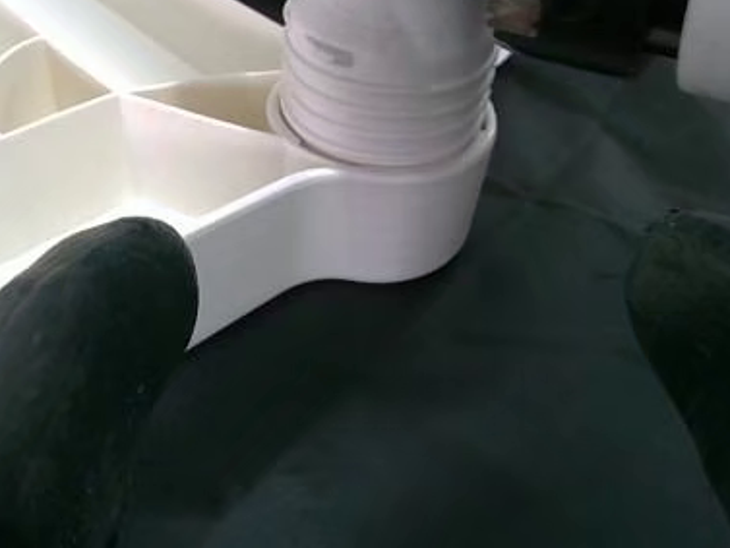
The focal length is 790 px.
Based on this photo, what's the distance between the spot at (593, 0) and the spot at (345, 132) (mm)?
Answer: 79mm
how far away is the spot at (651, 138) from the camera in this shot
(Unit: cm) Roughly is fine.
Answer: 28cm
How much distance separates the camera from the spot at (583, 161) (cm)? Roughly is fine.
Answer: 26cm
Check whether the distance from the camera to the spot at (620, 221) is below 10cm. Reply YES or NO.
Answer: NO
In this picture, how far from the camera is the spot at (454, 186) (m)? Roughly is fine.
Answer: 0.19m
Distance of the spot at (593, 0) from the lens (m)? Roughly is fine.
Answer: 0.11m
